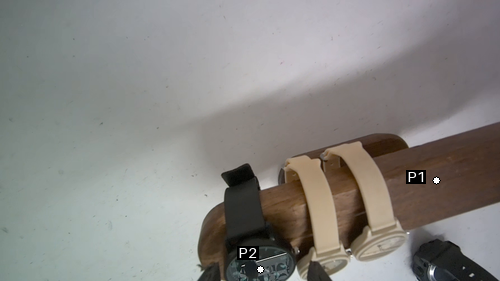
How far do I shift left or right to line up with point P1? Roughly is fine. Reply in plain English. Something like 10 centimeters to the right.
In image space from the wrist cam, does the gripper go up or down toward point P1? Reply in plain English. Move the hand up.
